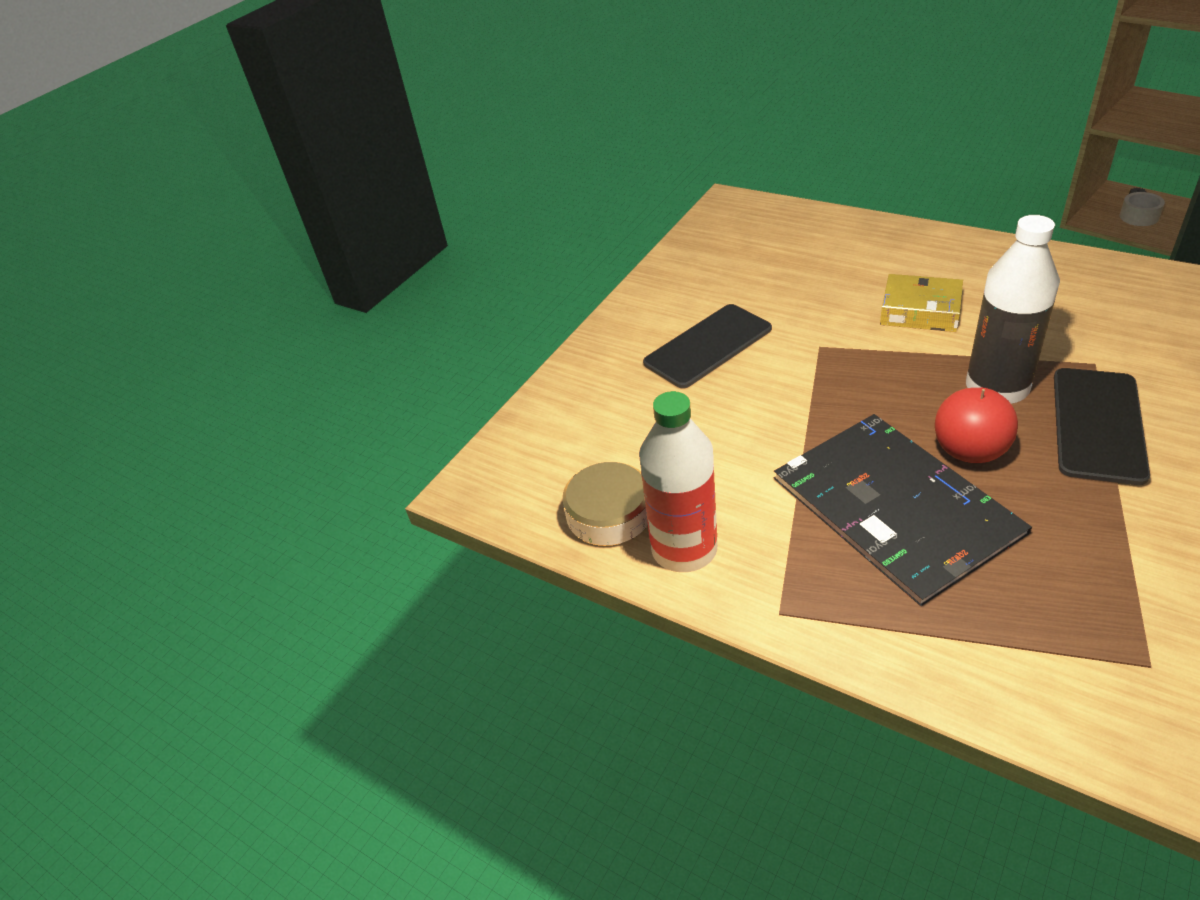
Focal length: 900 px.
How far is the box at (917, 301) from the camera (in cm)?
97.1
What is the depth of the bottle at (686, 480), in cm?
74.8
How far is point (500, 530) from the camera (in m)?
0.880
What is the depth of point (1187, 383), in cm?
91.0
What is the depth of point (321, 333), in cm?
253.0
